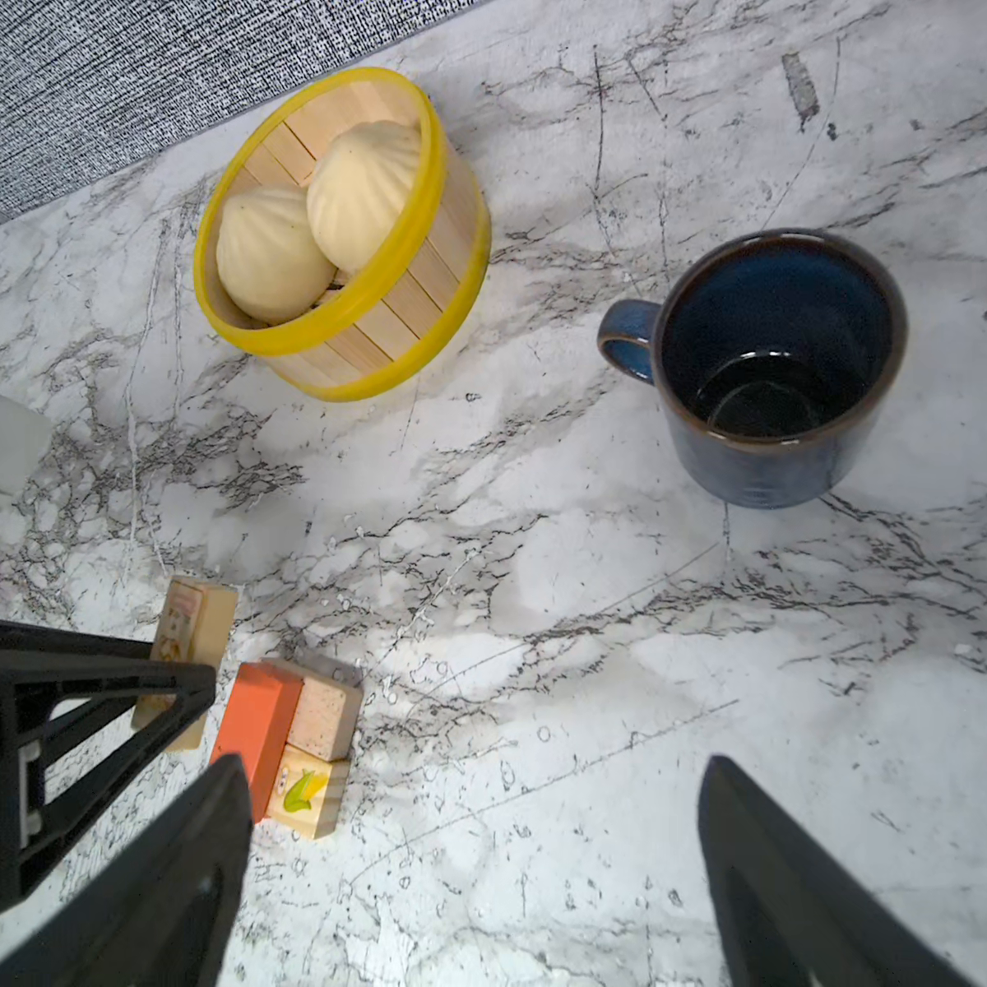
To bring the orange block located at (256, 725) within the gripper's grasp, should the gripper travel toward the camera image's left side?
yes
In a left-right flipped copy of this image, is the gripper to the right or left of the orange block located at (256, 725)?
left
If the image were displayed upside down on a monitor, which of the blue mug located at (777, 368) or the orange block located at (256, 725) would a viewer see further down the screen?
the blue mug
